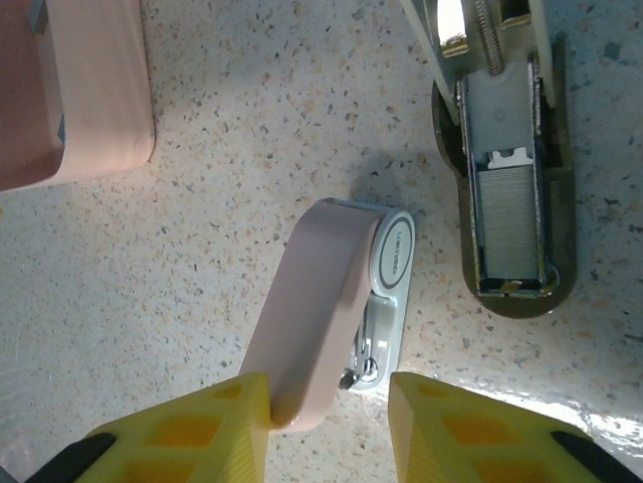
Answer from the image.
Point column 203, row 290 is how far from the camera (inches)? roughly 7.4 inches
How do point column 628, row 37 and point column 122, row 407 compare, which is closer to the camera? point column 628, row 37
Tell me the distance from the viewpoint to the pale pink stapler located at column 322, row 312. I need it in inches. roughly 3.9 inches
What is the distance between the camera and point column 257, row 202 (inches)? roughly 6.3 inches
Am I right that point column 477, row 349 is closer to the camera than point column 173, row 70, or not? yes
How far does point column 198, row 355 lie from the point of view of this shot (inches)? roughly 7.8 inches
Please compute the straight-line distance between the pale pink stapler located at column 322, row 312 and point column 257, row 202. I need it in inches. roughly 2.9 inches
